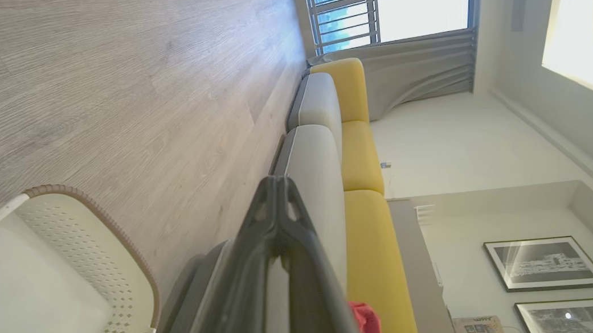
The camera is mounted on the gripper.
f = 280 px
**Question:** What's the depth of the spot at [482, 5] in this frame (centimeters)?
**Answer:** 322.0 centimeters

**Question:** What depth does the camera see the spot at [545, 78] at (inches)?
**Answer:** 110.6 inches

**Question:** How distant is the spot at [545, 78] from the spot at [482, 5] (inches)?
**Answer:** 45.3 inches

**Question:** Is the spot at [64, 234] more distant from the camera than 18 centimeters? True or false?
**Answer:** true

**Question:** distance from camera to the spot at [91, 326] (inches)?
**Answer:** 17.0 inches

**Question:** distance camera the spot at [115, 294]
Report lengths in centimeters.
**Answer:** 45.3 centimeters

